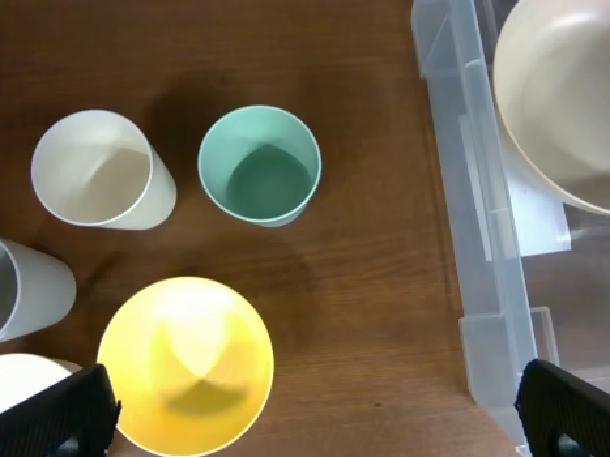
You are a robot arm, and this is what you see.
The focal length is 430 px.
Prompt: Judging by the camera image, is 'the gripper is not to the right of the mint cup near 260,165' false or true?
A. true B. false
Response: B. false

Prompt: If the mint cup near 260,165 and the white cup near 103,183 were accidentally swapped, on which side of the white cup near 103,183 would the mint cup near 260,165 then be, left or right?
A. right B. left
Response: B. left

